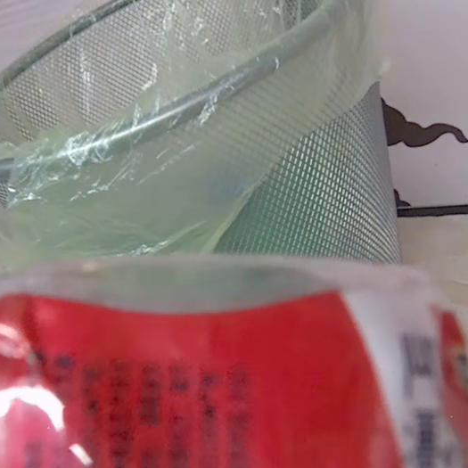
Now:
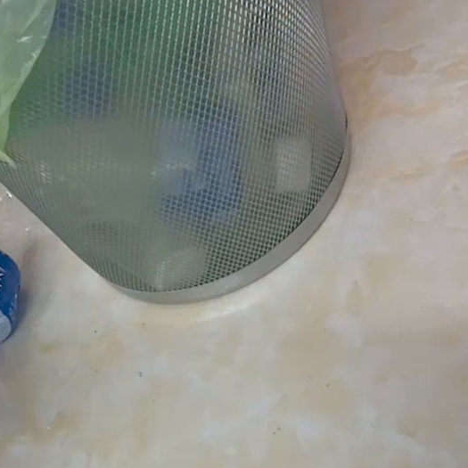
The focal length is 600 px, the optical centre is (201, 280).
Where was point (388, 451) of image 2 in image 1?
out of view
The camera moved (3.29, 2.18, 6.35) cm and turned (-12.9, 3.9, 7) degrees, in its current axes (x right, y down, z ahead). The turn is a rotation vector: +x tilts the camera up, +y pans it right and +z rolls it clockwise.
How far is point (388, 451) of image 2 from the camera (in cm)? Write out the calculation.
Match in image 1: out of view, so can't triangulate
Depth by eye ≈ 29.4 cm
